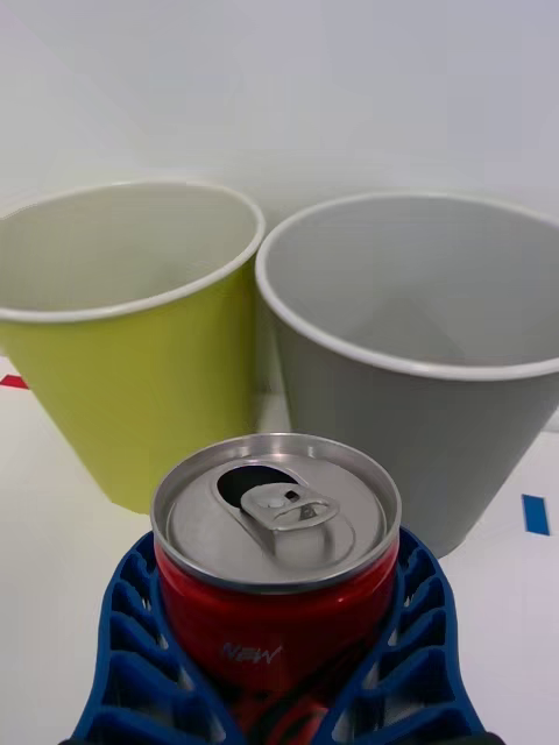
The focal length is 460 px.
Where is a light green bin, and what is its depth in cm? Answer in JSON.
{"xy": [111, 336], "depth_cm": 24.8}
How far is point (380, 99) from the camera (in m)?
0.302
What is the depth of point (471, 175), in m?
0.322
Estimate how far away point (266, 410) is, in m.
0.501
